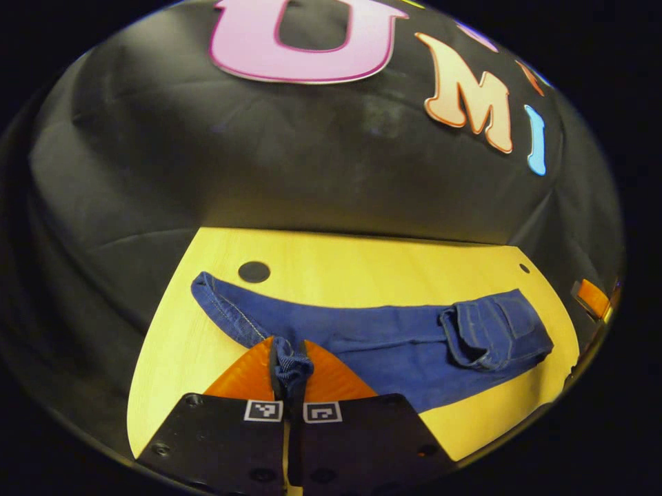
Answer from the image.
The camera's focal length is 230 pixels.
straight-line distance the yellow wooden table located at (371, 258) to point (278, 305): 243 mm
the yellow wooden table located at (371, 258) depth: 470 mm
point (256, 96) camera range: 236 mm
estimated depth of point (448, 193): 449 mm
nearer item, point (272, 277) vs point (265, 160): Point (265, 160)
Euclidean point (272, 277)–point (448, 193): 435 mm
